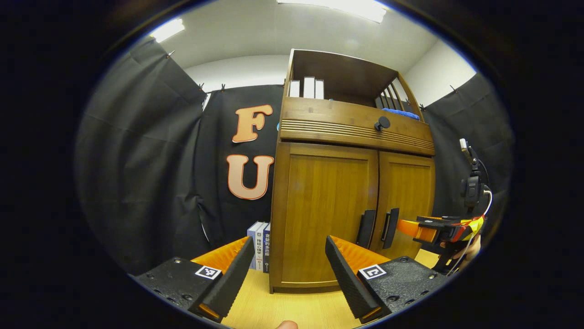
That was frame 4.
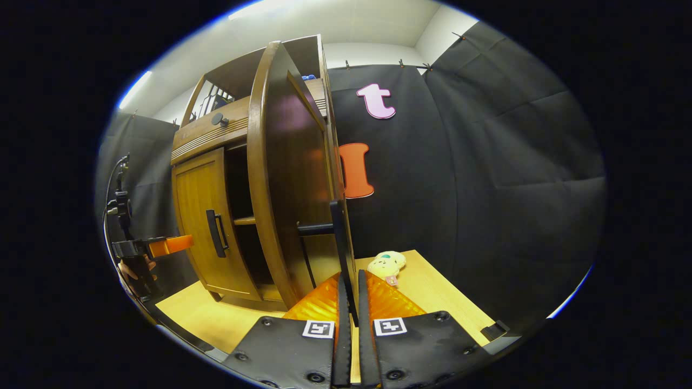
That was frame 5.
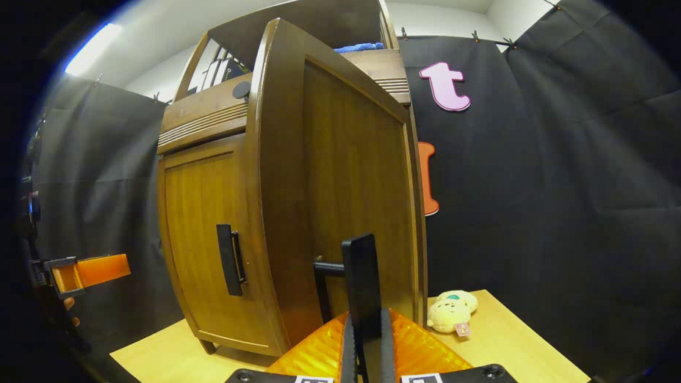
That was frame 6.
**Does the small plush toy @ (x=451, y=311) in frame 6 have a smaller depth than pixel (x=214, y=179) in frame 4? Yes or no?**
Yes.

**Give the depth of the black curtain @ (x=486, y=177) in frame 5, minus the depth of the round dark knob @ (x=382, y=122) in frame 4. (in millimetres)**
344 millimetres.

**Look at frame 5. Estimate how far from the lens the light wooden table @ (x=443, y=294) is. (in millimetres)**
Approx. 433 millimetres.

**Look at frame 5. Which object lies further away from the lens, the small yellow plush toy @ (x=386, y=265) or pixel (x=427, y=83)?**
Pixel (x=427, y=83).

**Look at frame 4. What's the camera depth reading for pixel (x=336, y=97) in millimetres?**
Approx. 677 millimetres.

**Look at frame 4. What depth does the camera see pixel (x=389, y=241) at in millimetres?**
Approx. 269 millimetres.

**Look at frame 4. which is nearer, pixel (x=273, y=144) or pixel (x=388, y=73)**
Pixel (x=388, y=73).

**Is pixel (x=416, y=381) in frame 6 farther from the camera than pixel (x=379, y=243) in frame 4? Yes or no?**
No.

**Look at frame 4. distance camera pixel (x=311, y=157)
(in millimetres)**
Approx. 321 millimetres.

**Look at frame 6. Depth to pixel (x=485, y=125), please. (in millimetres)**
Approx. 829 millimetres.

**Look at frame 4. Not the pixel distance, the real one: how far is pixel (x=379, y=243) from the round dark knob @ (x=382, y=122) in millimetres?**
Approx. 362 millimetres.

